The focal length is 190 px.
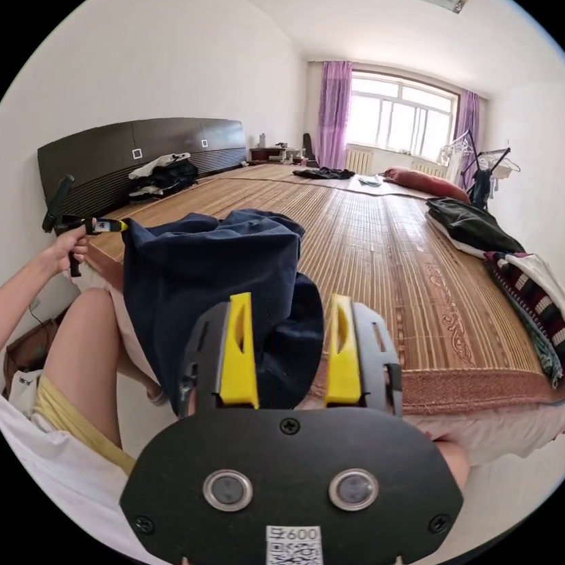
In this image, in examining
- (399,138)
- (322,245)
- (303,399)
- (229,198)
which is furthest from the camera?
(399,138)

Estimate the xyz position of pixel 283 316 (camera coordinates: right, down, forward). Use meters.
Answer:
(0.001, 0.060, 0.340)

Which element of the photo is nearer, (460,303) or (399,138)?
(460,303)

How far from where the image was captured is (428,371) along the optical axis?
257 mm

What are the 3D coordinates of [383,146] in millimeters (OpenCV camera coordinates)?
(2560, -3500, 3802)

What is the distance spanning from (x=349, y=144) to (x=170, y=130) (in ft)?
14.327

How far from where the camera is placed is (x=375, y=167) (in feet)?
13.357

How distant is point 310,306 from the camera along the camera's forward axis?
1.290ft

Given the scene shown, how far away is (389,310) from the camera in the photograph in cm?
40.5

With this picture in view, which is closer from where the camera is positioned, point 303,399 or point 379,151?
point 303,399

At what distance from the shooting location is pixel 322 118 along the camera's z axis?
3.761 meters

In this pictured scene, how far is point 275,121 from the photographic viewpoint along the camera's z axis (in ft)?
9.822

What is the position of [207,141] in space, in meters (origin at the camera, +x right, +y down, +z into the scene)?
(-0.945, -1.697, 1.893)

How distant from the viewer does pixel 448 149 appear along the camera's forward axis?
2.592 meters

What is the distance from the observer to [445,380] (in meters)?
0.229

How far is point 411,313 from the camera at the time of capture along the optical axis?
1.218ft

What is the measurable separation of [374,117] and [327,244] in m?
5.376

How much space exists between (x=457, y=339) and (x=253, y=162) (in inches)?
123.83

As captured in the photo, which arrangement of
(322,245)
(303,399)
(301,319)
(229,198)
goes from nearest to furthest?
(303,399)
(301,319)
(322,245)
(229,198)

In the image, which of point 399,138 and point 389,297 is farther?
point 399,138

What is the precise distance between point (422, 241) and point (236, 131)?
9.445 feet

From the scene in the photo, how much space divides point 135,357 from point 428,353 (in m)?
0.703

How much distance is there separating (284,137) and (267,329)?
178.98 inches
